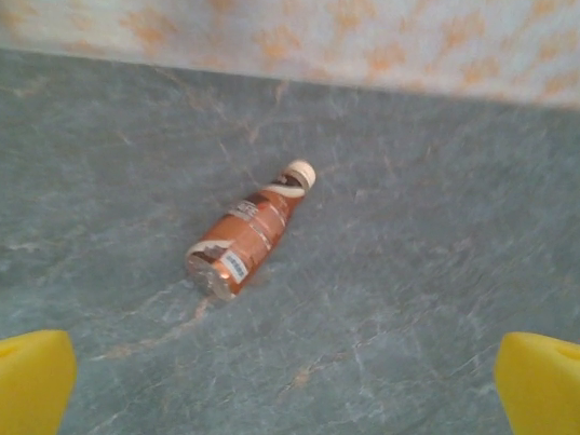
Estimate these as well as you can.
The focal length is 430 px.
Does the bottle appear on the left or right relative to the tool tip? Left
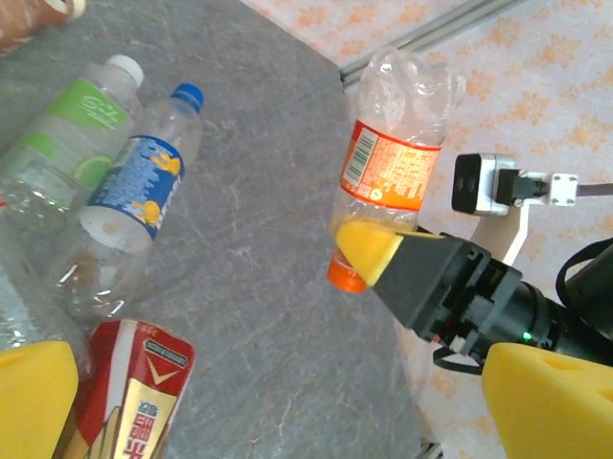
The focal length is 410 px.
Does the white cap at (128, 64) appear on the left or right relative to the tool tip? Left
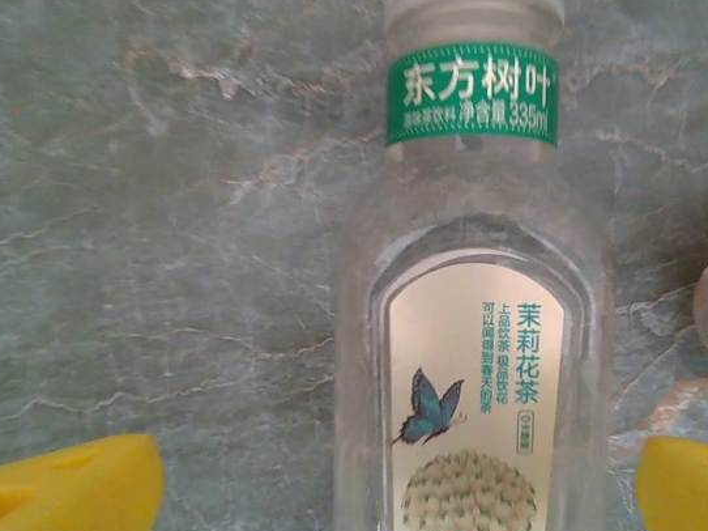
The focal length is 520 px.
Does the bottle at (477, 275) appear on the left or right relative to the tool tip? Right
